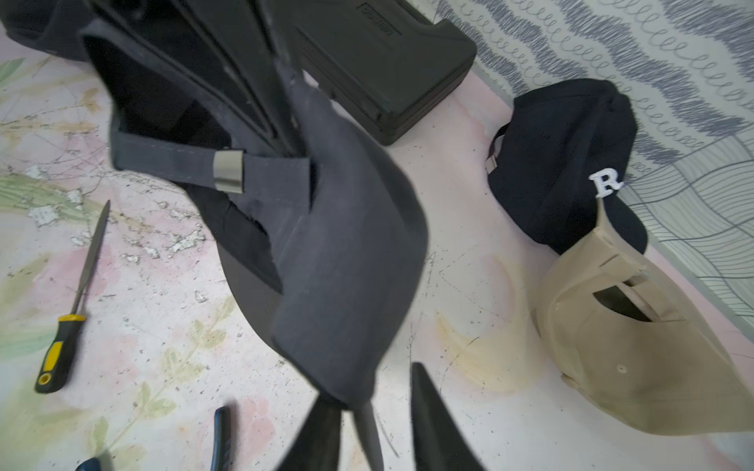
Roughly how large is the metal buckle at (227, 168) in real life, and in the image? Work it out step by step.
Physical span: about 1.5 cm
Edges: (227, 192), (228, 150)
Span in the image = sqrt((228 - 227)^2 + (192 - 150)^2) = 42 px
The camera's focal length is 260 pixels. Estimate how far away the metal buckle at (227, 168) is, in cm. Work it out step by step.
Depth = focal length * physical span / span in the image = 260 * 1.5 / 42 = 9.3 cm
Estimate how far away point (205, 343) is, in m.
0.267
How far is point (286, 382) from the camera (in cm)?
26.7
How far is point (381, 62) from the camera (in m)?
0.332
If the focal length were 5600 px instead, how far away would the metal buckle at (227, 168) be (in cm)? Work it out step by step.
Depth = focal length * physical span / span in the image = 5600 * 1.5 / 42 = 200.0 cm
